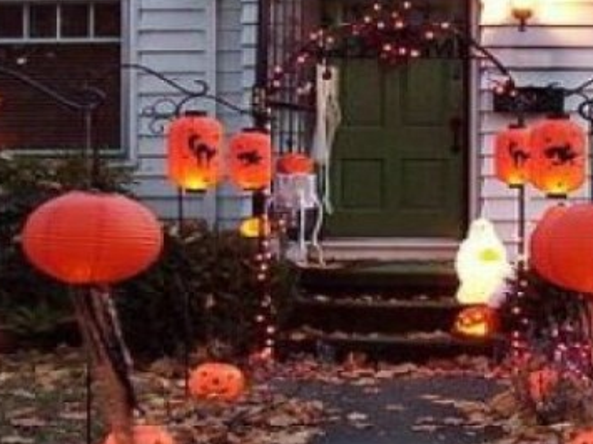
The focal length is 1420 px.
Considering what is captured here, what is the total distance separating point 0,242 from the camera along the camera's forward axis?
418 inches

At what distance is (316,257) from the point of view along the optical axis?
35.3 ft

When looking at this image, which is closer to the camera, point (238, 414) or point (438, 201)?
point (238, 414)

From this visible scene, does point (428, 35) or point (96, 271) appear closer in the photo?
point (96, 271)

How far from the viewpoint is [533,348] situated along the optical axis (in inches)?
289

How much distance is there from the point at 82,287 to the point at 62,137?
6.84 meters

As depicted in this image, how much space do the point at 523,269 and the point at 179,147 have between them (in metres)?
2.31

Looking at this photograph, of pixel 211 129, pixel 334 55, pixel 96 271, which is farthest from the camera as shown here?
pixel 334 55

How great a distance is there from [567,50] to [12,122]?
4.69 metres

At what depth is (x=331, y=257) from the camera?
1096cm

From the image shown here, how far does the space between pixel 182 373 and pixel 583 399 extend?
3001 mm

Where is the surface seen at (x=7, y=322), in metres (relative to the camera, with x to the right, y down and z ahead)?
(-2.01, 0.71, 10.01)

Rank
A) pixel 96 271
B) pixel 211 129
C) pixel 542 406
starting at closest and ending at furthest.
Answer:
pixel 96 271 → pixel 542 406 → pixel 211 129

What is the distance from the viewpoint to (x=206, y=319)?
9.00m

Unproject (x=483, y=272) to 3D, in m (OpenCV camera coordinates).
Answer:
(1.19, 0.32, 8.99)

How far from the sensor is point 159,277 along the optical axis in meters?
9.10

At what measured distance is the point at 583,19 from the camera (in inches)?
418

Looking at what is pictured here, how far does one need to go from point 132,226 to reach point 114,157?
676 cm

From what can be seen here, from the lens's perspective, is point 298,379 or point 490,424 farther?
point 298,379

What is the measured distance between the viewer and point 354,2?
1130 cm

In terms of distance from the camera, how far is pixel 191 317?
353 inches

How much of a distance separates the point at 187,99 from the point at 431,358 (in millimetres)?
2930

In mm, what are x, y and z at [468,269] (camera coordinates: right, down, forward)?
(1097, 302, 9019)
